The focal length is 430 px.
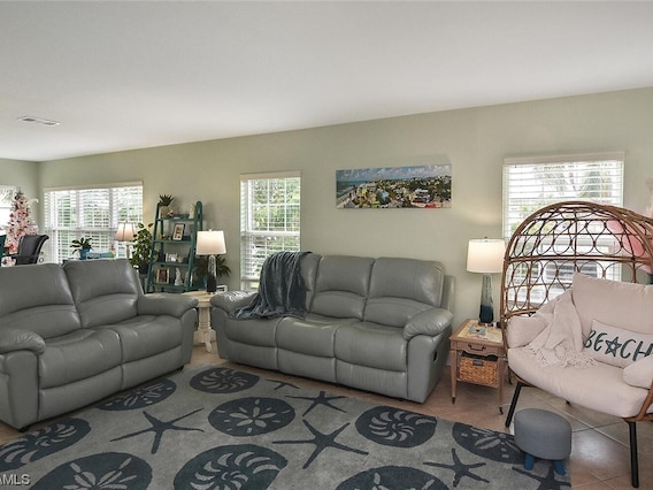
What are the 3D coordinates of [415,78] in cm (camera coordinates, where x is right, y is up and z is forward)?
(67, 125, 327)

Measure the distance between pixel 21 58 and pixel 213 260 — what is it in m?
2.78

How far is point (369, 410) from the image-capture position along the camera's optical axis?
325 cm

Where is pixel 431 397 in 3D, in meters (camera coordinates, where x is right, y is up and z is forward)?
(0.85, -1.23, 3.50)

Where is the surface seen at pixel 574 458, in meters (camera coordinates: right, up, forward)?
(1.48, -1.27, 2.61)

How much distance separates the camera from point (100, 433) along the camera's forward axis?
286cm

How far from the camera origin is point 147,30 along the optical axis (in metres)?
2.45

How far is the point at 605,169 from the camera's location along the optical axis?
3.62 metres

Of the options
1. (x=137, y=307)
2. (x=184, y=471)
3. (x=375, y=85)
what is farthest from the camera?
(x=137, y=307)

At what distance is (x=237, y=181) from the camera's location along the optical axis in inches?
217

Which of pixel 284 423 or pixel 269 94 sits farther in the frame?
pixel 269 94

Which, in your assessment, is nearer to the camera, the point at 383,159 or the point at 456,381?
the point at 456,381

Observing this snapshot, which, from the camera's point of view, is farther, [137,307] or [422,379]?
[137,307]

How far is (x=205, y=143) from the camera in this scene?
5.78m

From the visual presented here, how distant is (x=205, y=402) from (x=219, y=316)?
1065 millimetres

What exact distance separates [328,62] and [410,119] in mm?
1652

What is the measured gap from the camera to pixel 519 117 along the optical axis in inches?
153

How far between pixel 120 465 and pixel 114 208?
520 cm

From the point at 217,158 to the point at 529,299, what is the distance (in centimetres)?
404

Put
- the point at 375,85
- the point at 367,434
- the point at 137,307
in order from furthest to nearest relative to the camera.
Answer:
1. the point at 137,307
2. the point at 375,85
3. the point at 367,434

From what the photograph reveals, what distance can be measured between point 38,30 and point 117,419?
2534 millimetres

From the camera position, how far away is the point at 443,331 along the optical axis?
345 centimetres

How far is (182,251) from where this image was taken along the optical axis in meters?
6.01
